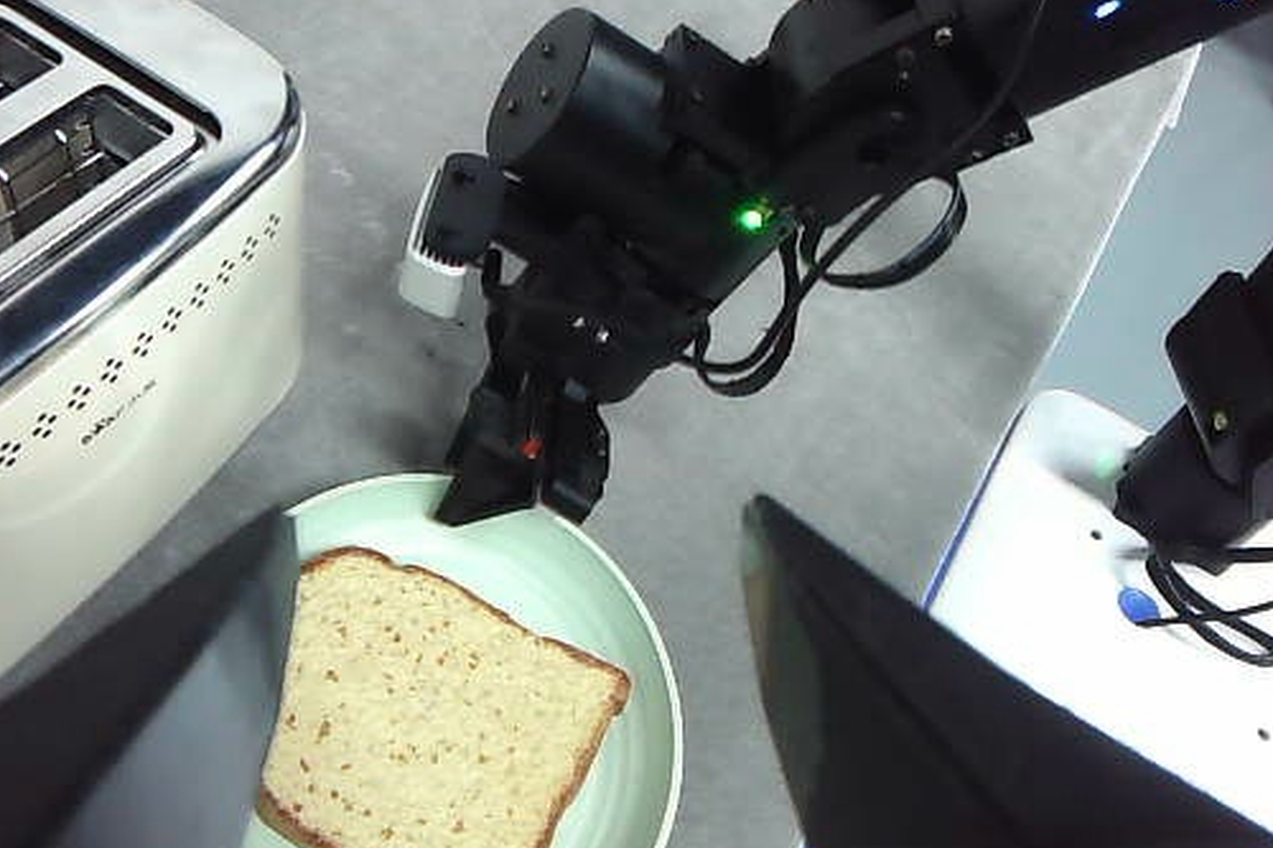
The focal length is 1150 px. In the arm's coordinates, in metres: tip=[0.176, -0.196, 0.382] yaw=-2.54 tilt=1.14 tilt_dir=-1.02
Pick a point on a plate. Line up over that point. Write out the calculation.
Plate: at (645, 640)
Where the gripper would land: below the picture
Offset right in the picture ≈ 0.079 m
Offset up in the picture ≈ 0.148 m
Picture right, in the arm's axes = (cos(yaw), sin(yaw)) = (cos(-2.54), sin(-2.54)) = (-0.824, -0.566)
Picture up, in the arm's axes = (-sin(yaw), cos(yaw)) = (0.566, -0.824)
Move = offset right * picture right + offset up * picture up = 0.079 * (-0.824, -0.566) + 0.148 * (0.566, -0.824) = (0.019, -0.167) m
New position = tip + move = (0.176, -0.196) + (0.019, -0.167) = (0.195, -0.363) m
Distance to move = sqrt(0.019^2 + (-0.167)^2) = 0.168 m
Lined up to begin with (within 0.02 m)? 0.168 >= 0.02, so no
